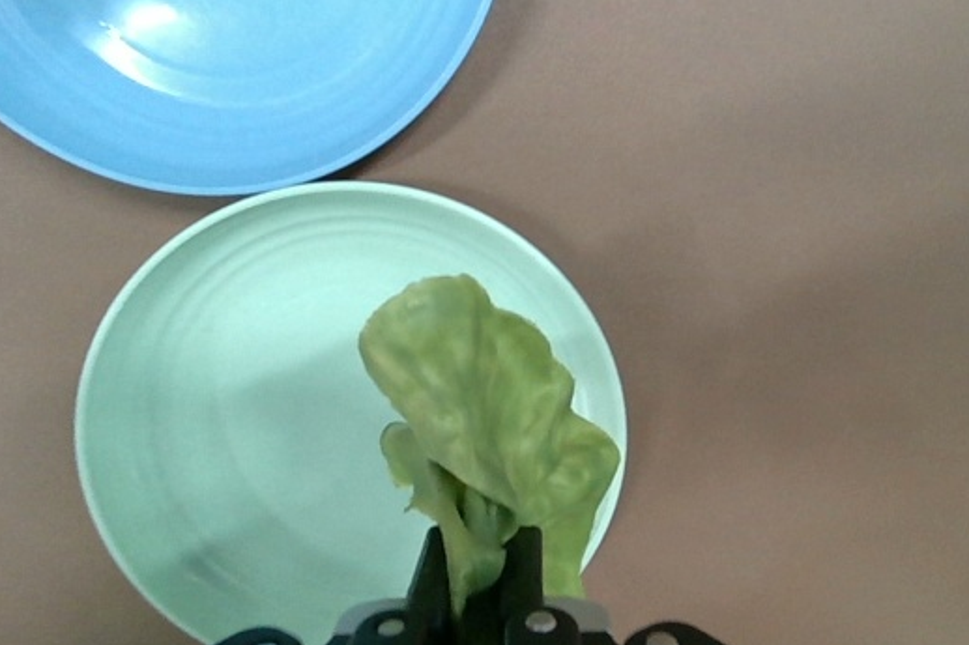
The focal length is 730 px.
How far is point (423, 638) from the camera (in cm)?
11.4
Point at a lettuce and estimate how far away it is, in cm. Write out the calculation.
Location: (492, 449)
Edges: (429, 516), (615, 473)
Size in the image = √((615 − 429)² + (516 − 473)²) = 191 px
Actual size ≈ 4.1 cm
Distance = focal length × actual size ÷ size in the image = 730 × 4.1 ÷ 191 = 15.7 cm
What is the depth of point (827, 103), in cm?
27.9
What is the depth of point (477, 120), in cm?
27.1
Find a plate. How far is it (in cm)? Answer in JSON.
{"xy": [197, 19], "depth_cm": 25.2}
